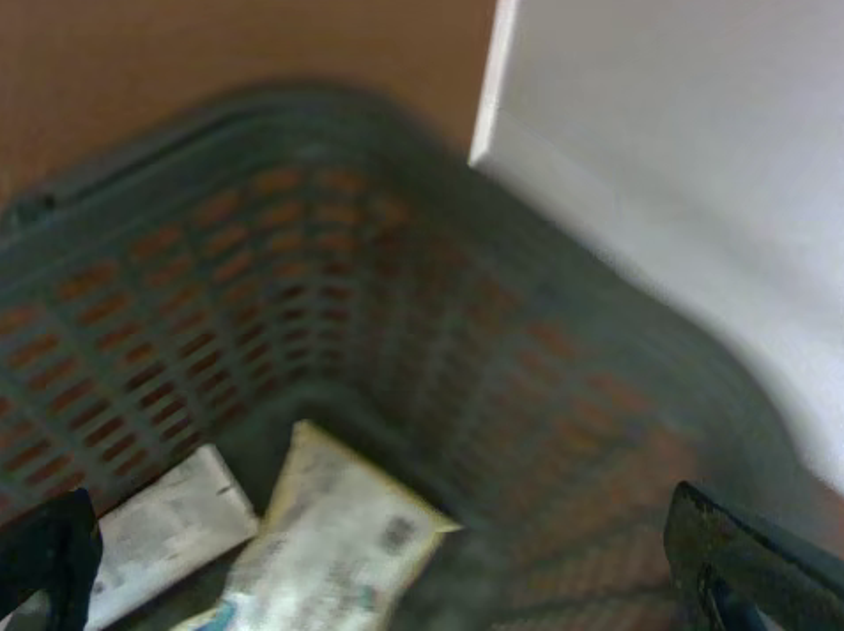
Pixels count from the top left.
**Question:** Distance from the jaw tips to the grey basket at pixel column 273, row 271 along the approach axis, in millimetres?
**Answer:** 269

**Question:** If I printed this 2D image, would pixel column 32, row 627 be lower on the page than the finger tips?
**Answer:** yes

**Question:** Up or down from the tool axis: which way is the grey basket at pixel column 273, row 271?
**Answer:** down

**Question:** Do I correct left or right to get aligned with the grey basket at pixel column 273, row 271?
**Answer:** left

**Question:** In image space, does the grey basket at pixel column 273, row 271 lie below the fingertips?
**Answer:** no

